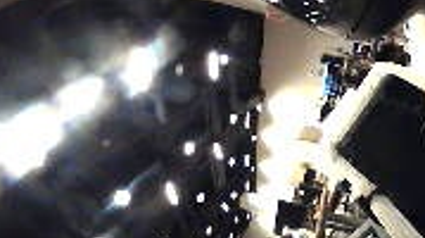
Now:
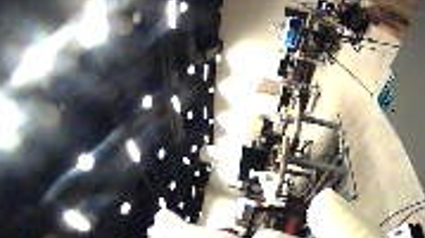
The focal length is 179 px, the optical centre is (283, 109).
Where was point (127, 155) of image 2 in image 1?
[164, 197]
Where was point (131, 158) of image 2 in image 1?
[169, 200]
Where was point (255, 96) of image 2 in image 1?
[297, 144]
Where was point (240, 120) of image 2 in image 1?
[283, 168]
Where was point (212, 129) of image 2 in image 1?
[254, 177]
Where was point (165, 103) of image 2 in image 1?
[206, 150]
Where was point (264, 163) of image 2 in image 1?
[301, 219]
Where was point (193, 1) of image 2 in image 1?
[233, 53]
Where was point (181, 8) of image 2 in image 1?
[222, 60]
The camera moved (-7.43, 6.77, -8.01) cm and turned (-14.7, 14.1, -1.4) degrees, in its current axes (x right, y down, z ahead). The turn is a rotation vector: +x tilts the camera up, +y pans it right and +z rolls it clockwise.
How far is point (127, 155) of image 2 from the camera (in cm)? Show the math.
Match in image 1: (164, 197)
Lens distortion: too large to triangulate
Depth ~ 302.7 cm
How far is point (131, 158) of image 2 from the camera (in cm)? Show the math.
Match in image 1: (169, 200)
Lens distortion: too large to triangulate
Depth ~ 318.4 cm
